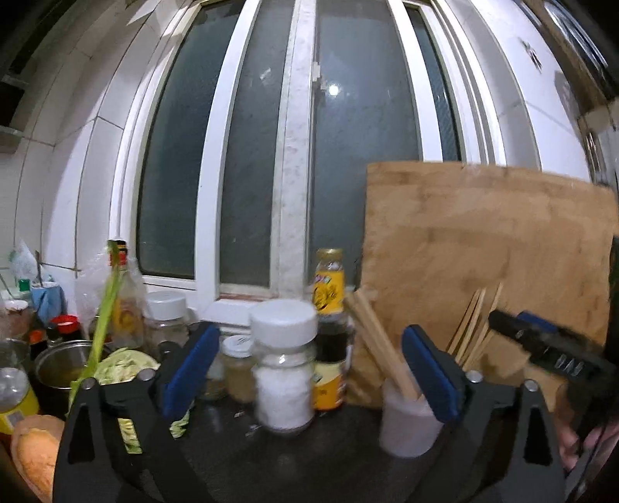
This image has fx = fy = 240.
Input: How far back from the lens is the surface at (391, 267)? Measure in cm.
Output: 32.3 cm.
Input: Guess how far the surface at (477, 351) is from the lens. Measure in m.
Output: 0.248 m.
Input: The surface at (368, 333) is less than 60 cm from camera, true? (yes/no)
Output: Yes.
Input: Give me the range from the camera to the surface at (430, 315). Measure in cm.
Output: 29.0 cm.
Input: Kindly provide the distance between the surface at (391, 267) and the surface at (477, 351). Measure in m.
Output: 0.180 m.
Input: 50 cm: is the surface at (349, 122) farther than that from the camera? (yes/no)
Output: No.
